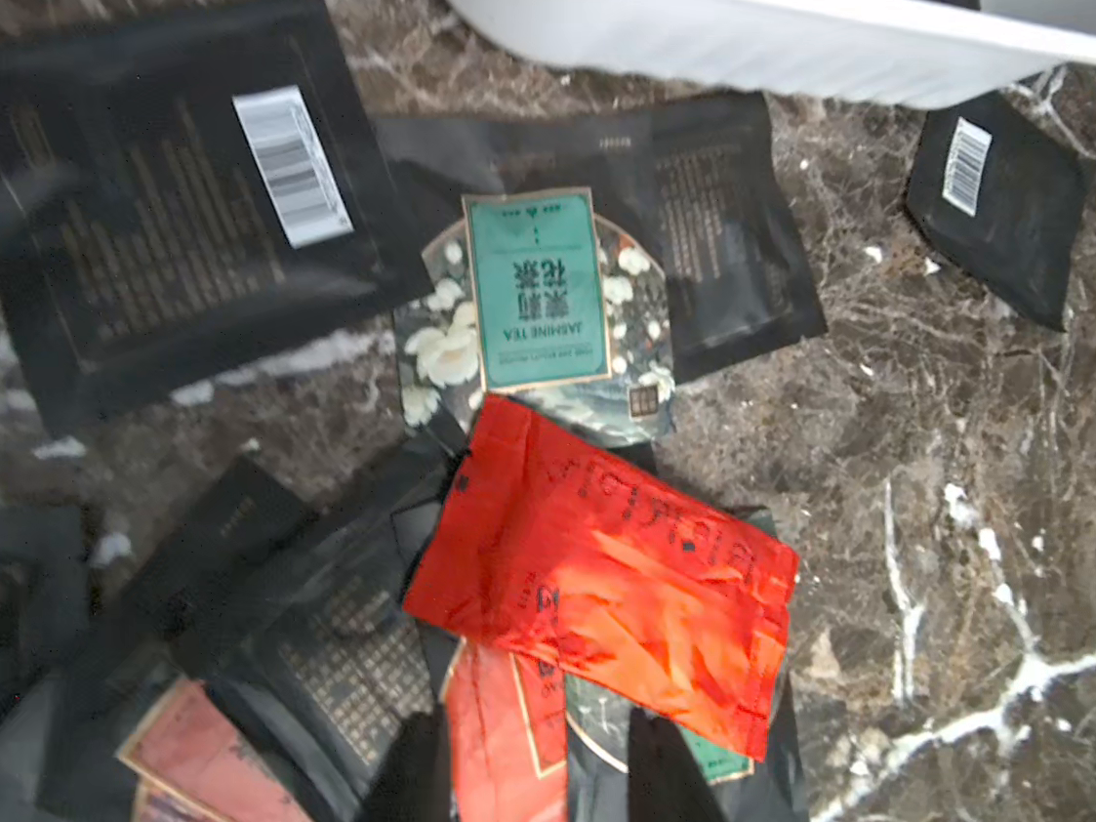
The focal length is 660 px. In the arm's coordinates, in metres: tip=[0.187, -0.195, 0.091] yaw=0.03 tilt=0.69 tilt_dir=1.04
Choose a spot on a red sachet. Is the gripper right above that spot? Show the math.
Red sachet: at (577, 567)
Spot straight below the gripper: (445, 630)
Error right in the image ≈ 0.029 m
Error up in the image ≈ 0.013 m
Image right, in the arm's axes = (cos(yaw), sin(yaw)) = (cos(0.03), sin(0.03)) = (1.000, 0.030)
Image up, in the arm's axes = (-sin(yaw), cos(yaw)) = (-0.030, 1.000)
Move = error right · image right + error up · image up = 0.029 · (1.000, 0.030) + 0.013 · (-0.030, 1.000) = (0.029, 0.014) m
Goal = tip + move = (0.187, -0.195) + (0.029, 0.014) = (0.216, -0.181) m
Length of the move = √(0.029² + 0.014²) = 0.032 m
Lined up (within 0.02 m)? 0.032 ≥ 0.02, so no
